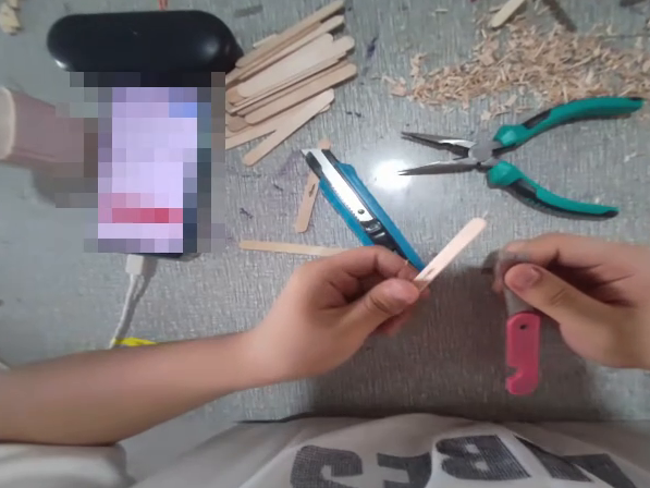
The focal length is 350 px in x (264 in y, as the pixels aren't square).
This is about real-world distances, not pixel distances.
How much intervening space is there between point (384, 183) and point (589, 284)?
0.16m

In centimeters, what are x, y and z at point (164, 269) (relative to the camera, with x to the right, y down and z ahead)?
(-12.8, 2.8, 29.7)

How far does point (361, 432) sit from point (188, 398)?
0.12m

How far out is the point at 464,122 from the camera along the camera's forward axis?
24.5 cm

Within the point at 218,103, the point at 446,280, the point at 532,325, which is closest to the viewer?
the point at 532,325

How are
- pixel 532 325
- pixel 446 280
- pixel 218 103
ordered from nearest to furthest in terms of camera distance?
pixel 532 325 < pixel 446 280 < pixel 218 103

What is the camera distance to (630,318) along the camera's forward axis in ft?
0.51

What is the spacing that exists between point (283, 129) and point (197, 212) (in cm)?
10.5

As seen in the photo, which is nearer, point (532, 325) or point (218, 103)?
point (532, 325)

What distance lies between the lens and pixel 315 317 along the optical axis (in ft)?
0.63

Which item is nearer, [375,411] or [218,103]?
[375,411]

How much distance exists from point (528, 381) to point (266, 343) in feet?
0.57

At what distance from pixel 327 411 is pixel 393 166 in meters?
0.26

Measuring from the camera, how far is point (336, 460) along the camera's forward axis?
194 mm

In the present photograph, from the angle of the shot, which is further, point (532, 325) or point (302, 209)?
point (302, 209)

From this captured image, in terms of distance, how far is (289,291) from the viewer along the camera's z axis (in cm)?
20.5

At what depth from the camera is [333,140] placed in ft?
0.87

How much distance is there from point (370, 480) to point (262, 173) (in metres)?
0.27

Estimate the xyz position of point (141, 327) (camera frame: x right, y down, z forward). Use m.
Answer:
(-0.152, 0.094, 0.306)

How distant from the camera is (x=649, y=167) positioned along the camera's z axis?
0.22 metres

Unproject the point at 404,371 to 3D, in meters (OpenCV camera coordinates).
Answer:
(0.062, 0.134, 0.262)

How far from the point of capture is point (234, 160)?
0.28m

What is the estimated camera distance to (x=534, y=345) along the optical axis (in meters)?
0.20
